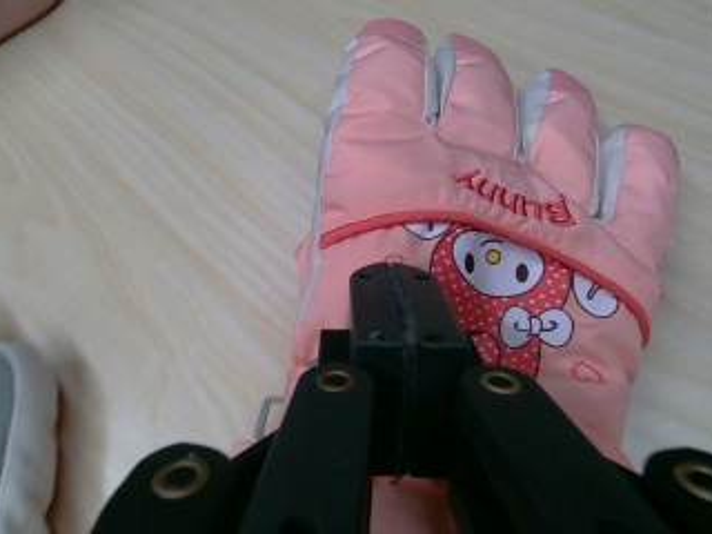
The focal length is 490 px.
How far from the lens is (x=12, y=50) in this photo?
26.2 centimetres

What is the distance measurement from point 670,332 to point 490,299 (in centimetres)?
7.2

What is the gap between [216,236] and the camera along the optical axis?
0.596ft

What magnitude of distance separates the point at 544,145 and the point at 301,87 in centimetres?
11.6

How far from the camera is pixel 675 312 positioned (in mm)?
146

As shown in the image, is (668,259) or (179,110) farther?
(179,110)

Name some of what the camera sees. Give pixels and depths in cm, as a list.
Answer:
- pink glove (475, 239): 11.4 cm

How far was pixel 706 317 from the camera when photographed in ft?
0.472

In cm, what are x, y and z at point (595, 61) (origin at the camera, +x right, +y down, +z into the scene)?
(9.6, -8.2, 19.6)

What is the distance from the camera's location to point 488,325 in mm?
107

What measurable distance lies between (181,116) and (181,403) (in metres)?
0.130

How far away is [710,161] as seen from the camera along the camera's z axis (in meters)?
0.167

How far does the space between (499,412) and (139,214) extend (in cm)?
17.2

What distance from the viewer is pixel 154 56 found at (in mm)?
239

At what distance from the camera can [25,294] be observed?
0.599ft

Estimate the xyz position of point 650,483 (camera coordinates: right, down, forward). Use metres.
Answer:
(0.033, 0.024, 0.055)

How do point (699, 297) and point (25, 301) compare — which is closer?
point (699, 297)
